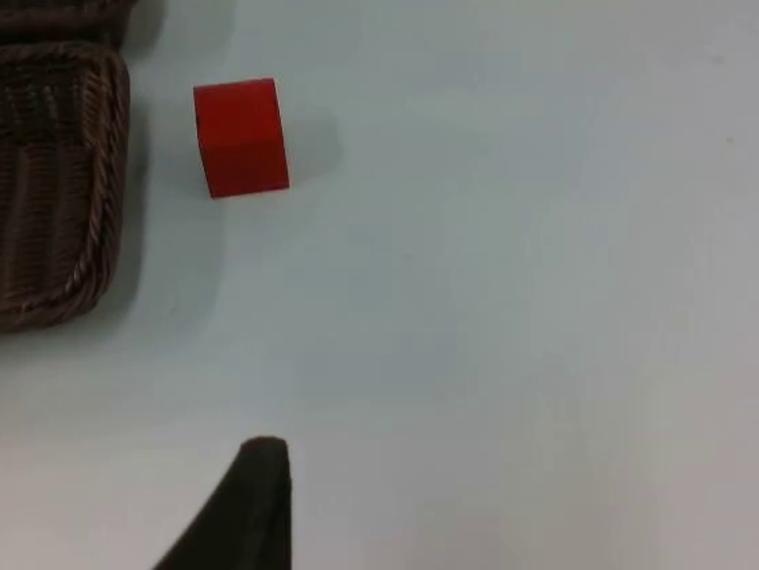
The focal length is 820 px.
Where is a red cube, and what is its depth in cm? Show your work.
Position in the image: (242, 137)
Endpoints: (233, 83), (248, 194)
Size in the image = sqrt((248 - 233)^2 + (194 - 83)^2) = 112 px
Real size ≈ 6.7 cm
Distance = focal length * real size / size in the image = 820 * 6.7 / 112 = 49.1 cm
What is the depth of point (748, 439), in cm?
40.5
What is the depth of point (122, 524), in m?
0.40
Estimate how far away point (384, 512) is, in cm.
39.3
